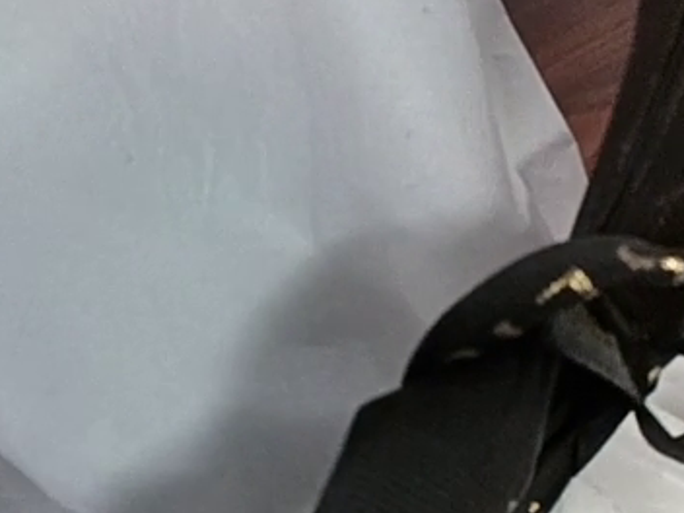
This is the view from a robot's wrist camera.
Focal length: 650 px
How far back from the lens is the surface at <409, 416>, in cm? Number only.
Answer: 7.2
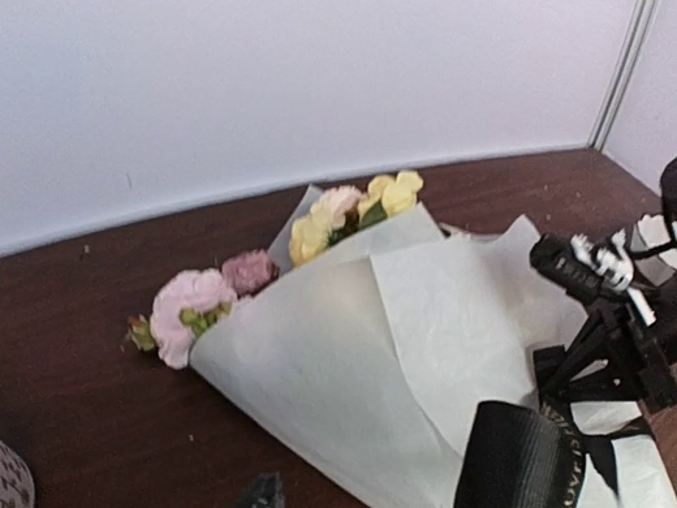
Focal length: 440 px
How far back from the lens is the surface at <249, 129>, in cm? Number only.
Answer: 51.6
